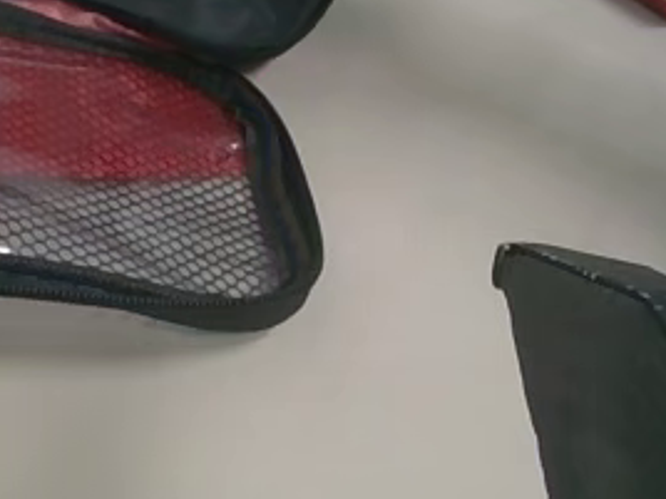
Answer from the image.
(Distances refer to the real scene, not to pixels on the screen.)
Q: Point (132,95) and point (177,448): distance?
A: around 0.131 metres
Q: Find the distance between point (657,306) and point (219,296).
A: around 0.174 metres
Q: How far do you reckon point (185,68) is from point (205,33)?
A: around 0.019 metres
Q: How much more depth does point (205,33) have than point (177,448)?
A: around 0.112 metres
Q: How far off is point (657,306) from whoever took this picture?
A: around 0.082 metres
